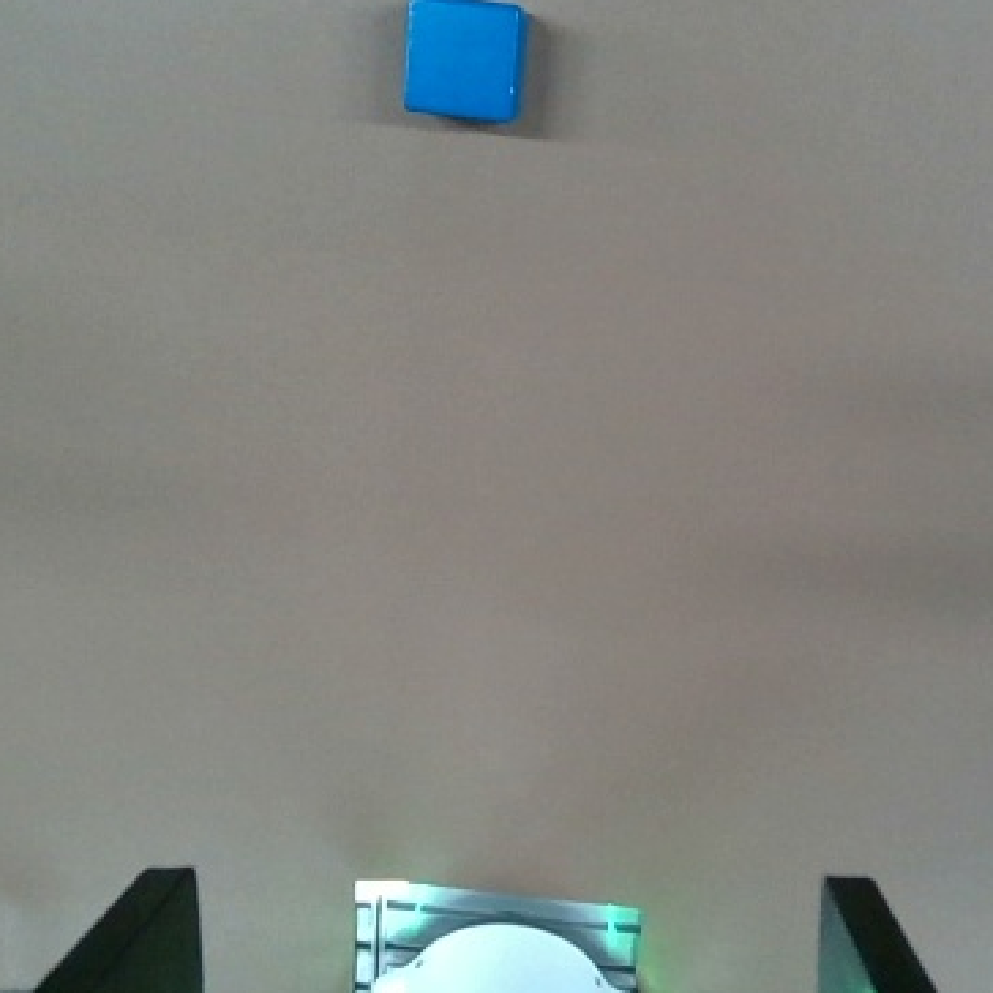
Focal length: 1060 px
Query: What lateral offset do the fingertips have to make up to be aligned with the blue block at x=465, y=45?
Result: left by 4.2cm
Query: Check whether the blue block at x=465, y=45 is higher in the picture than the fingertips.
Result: yes
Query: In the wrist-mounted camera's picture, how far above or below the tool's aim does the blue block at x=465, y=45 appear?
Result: up by 23.3cm
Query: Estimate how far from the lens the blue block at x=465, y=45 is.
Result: 47.1cm
